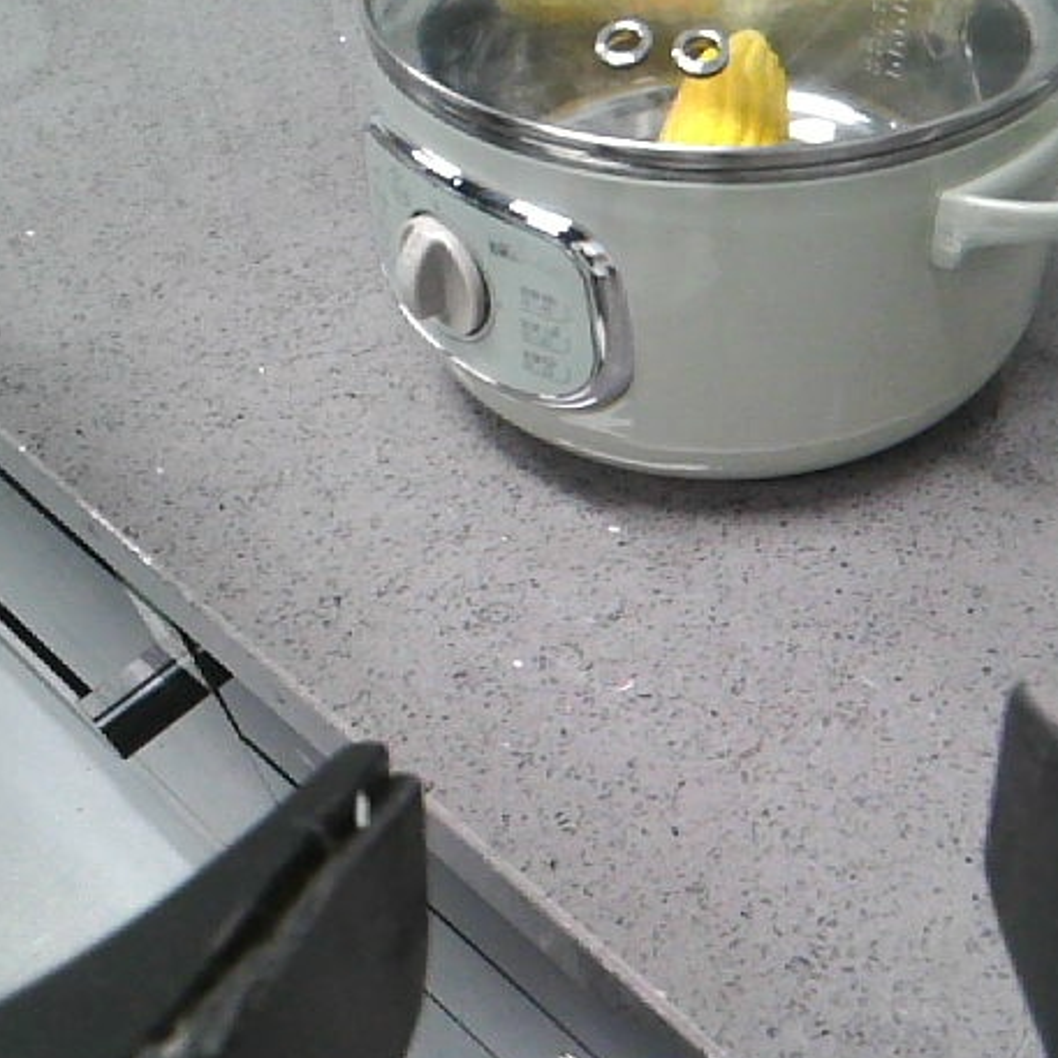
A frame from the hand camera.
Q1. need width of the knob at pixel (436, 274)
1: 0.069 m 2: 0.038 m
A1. 2

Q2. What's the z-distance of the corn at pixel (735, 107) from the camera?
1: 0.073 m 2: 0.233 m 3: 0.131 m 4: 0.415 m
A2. 4

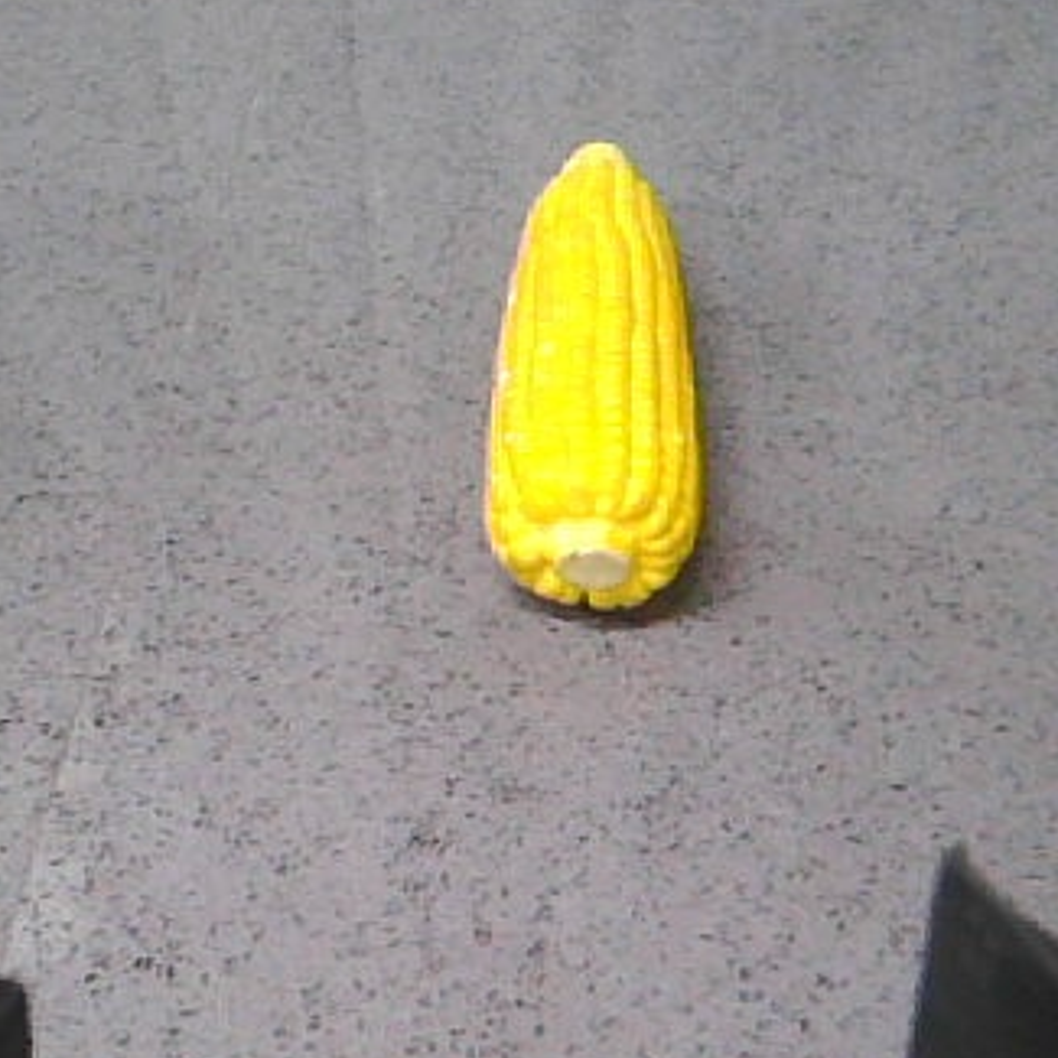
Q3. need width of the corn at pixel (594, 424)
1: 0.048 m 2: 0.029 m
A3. 1

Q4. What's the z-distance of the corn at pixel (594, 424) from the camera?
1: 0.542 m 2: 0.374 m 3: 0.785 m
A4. 2

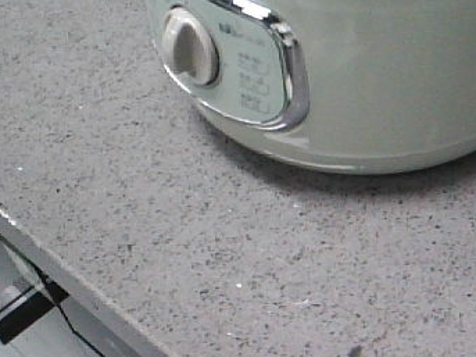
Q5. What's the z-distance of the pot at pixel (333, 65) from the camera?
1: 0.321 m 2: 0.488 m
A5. 1

